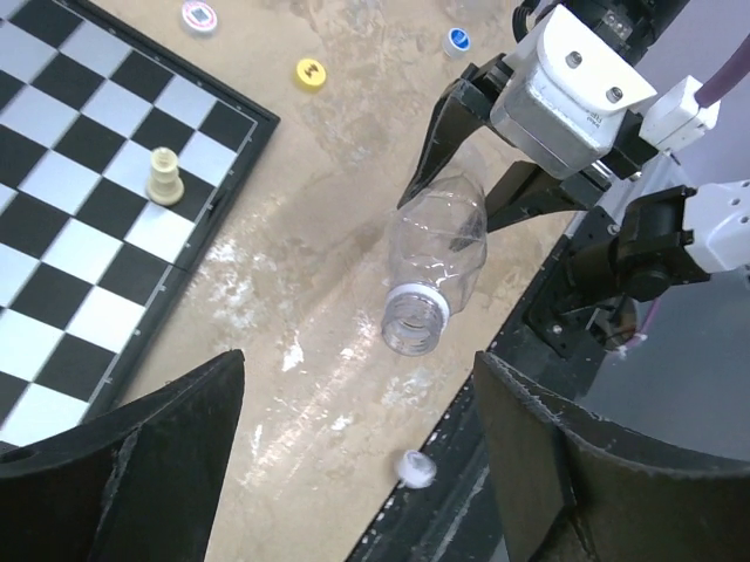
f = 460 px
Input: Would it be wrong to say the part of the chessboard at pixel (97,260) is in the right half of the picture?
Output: Yes.
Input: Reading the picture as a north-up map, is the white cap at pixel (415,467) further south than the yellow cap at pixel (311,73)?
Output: Yes.
